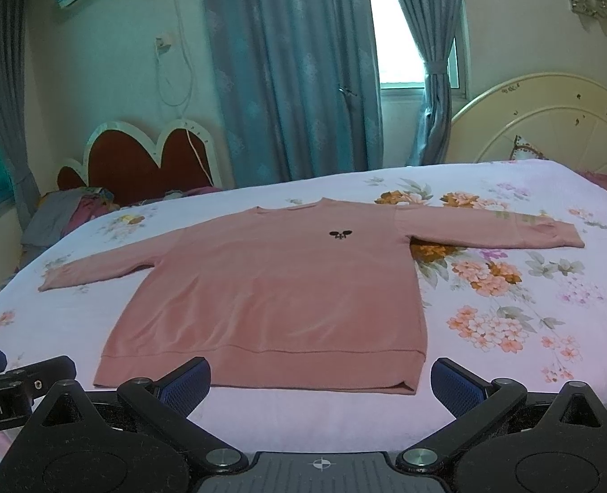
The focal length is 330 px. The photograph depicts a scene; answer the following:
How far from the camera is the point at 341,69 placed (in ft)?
4.775

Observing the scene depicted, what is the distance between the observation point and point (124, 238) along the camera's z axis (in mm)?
791

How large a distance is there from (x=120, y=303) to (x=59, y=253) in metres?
0.482

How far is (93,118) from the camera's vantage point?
5.804ft

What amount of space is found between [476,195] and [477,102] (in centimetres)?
103.2

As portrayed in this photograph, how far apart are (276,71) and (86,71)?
133.6 centimetres

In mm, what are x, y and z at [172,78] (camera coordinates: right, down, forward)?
(-749, -971, 1631)

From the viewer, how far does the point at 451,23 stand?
48.46 inches

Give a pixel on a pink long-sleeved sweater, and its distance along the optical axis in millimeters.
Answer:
(277,293), 470 millimeters

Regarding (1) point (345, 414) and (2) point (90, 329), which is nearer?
(1) point (345, 414)

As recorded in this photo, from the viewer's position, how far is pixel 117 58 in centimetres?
159.4

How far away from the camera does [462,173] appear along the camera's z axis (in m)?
0.845

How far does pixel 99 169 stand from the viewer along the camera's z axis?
6.108ft

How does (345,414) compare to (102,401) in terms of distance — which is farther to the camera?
(345,414)

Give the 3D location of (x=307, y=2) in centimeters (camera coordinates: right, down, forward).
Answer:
(-0.3, -119.8, 131.1)

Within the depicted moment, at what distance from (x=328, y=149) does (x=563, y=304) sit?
4.775ft

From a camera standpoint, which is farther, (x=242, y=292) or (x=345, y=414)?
(x=242, y=292)

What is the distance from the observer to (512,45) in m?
1.241
